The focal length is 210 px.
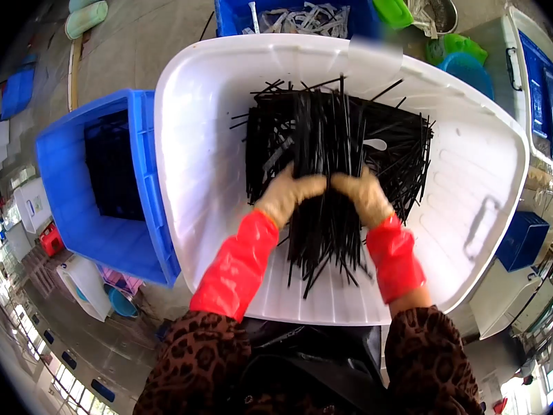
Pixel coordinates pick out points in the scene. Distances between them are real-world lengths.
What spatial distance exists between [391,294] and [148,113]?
20.23 inches

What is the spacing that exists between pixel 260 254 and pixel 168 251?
19.8 centimetres

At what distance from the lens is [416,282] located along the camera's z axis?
0.286m

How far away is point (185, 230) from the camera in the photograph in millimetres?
375

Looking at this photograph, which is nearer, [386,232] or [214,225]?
[386,232]

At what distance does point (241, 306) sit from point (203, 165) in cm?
28.3

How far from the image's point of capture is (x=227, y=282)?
31.4 centimetres

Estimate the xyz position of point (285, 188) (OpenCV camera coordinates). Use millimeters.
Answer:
(17, -34, 379)

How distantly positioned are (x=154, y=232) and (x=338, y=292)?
443 mm

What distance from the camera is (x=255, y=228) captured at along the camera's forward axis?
1.216 feet

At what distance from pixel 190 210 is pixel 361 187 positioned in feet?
1.067

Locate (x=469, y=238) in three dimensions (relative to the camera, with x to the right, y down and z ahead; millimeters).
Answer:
(498, 75, 374)

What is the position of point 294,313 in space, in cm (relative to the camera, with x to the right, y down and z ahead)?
(3.8, 23.9, 43.8)

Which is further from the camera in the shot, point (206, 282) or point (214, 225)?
point (214, 225)

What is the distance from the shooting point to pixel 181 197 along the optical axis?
35.1 centimetres

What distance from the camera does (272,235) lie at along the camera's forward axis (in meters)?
0.390

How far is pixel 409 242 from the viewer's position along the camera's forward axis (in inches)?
12.72

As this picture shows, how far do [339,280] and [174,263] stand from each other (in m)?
0.415

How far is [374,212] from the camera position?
0.362 metres

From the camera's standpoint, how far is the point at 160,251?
1.190ft
